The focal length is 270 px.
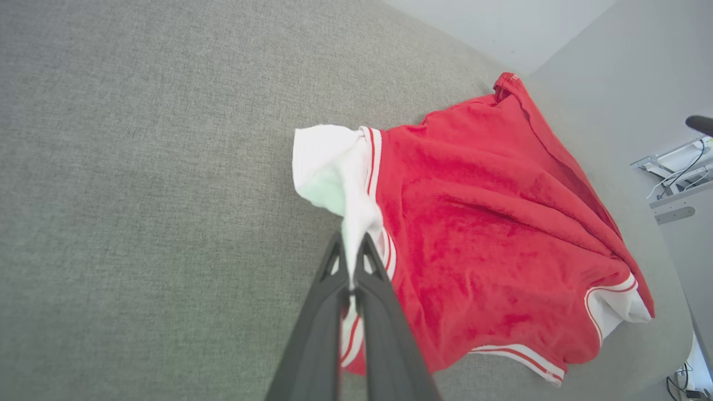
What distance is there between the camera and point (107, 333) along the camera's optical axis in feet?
0.417

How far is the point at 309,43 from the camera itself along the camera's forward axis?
239 mm

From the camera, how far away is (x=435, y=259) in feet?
0.651

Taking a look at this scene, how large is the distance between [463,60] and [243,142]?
0.288m

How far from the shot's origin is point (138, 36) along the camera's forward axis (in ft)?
0.596

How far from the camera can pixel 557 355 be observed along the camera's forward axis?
0.751 feet

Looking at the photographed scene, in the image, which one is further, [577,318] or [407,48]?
[407,48]

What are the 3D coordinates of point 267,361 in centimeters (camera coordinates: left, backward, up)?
(4.9, -15.0, -9.4)

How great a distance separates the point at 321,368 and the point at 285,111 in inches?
7.11

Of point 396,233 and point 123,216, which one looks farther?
point 396,233

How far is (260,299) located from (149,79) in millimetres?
158

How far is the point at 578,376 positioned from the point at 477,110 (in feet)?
0.904

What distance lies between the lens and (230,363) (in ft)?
0.471

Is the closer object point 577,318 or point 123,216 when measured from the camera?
point 123,216

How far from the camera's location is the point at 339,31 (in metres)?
0.263

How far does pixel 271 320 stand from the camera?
156mm

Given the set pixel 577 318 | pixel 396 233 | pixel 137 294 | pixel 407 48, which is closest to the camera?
pixel 137 294

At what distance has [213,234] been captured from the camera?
157 millimetres

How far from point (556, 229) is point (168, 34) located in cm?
35.3

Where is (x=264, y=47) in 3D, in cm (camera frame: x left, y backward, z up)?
(7.4, -21.8, 11.7)

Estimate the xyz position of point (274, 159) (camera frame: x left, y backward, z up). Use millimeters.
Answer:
(55, -185, 23)

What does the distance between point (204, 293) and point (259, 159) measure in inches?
3.42

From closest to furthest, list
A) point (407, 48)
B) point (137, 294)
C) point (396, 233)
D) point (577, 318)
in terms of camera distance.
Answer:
point (137, 294) < point (396, 233) < point (577, 318) < point (407, 48)
